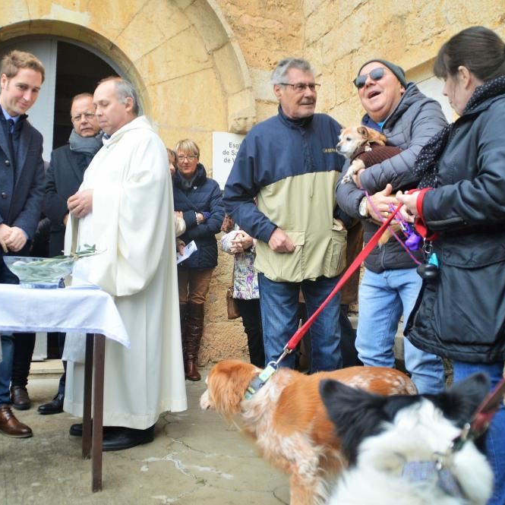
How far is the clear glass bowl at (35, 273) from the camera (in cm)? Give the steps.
Edge pixels: (4, 262), (73, 263)
Physical size ≈ 35.4 cm
Size in the image = √((73 − 4)² + (263 − 262)²) = 69 px
Focal length ≈ 620 px
Distance = focal length × physical size ÷ size in the image = 620 × 35.4 ÷ 69 = 318.1 cm
